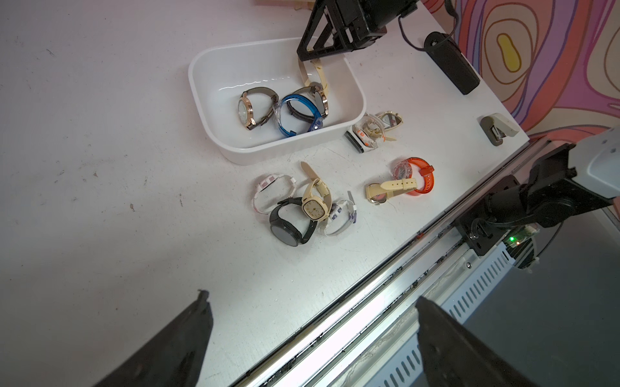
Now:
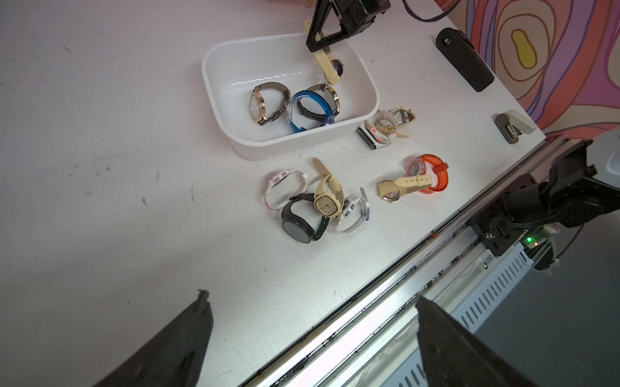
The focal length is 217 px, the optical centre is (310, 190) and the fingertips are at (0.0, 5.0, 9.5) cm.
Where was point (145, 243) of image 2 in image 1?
[133, 248]
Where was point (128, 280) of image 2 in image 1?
[116, 286]
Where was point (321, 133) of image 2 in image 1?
[310, 138]
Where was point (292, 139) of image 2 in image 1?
[279, 145]
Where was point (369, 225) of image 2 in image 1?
[356, 227]
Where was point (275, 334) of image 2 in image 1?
[263, 336]
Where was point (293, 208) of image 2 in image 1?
[280, 212]
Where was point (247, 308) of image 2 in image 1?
[235, 311]
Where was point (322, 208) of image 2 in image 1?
[310, 212]
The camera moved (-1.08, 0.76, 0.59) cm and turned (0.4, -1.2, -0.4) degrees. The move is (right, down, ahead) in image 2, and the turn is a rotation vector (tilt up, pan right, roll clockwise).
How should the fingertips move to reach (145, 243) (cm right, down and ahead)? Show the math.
In image 1: (133, 248)
Lens distortion: small
With the camera's turn undone = (133, 248) rotated by (-0.4, 1.2, 0.4) degrees = (140, 247)
Disparity in x = 140 - 145 = -5 px, too small to triangulate
Estimated depth ~ 26.2 cm
Right of the camera ~ -20.0 cm
Down from the camera ~ 6.0 cm
Offset = (right, down, depth) - fingertips = (-20.0, 6.0, 26.2) - (0.0, 5.0, 9.5) = (-20.0, 1.0, 16.7) cm
Would the fingertips close on that exact spot? no
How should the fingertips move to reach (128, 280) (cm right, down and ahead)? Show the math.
In image 1: (116, 286)
Lens distortion: small
With the camera's turn undone = (116, 286) rotated by (-0.4, 1.2, 0.4) degrees = (123, 285)
Disparity in x = 123 - 128 = -5 px, too small to triangulate
Estimated depth ~ 24.7 cm
Right of the camera ~ -20.8 cm
Down from the camera ~ 9.7 cm
Offset = (right, down, depth) - fingertips = (-20.8, 9.7, 24.7) - (0.0, 5.0, 9.5) = (-20.8, 4.7, 15.2) cm
Would the fingertips close on that exact spot? no
